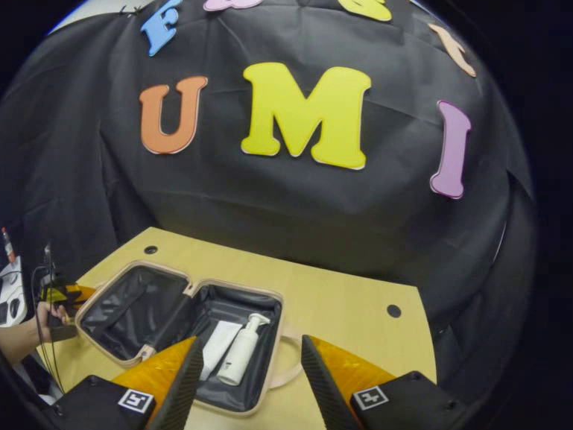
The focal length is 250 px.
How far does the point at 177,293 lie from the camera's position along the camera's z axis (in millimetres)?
498

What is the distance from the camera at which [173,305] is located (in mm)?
454

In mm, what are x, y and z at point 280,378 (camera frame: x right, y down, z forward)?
(2, 381, 375)

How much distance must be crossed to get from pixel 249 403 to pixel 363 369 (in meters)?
0.356

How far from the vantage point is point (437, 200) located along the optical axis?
0.633 metres

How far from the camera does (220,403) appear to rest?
274mm

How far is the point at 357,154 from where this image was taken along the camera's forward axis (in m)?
0.651

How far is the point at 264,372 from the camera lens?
344 millimetres

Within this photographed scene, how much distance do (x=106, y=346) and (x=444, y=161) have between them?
1013 millimetres

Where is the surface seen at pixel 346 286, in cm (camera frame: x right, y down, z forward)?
(20.2, 25.9, 71.9)

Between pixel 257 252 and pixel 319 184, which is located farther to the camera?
pixel 257 252

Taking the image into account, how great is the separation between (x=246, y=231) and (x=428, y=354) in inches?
30.30

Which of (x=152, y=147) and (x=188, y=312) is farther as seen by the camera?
(x=152, y=147)

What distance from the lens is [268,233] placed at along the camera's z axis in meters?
0.825

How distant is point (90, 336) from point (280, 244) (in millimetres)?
679

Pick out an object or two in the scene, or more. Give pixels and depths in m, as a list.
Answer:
- white pump bottle (241, 352): 0.386 m
- pale pink suitcase (131, 311): 0.406 m
- wooden table (340, 299): 0.651 m

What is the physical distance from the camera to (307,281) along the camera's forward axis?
725 mm
